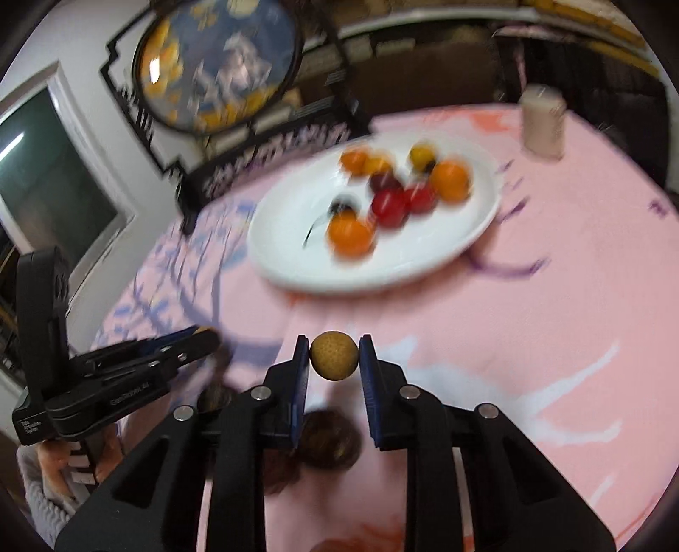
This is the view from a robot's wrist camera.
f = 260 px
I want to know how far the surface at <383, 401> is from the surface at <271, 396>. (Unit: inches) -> 1.4 in
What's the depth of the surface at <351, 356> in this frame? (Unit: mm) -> 113 mm
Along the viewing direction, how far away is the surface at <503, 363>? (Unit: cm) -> 12.6 cm
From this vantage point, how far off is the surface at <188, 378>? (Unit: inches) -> 8.0 in
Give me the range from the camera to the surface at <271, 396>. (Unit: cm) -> 7.8 cm
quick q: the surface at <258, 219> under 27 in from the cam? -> Yes
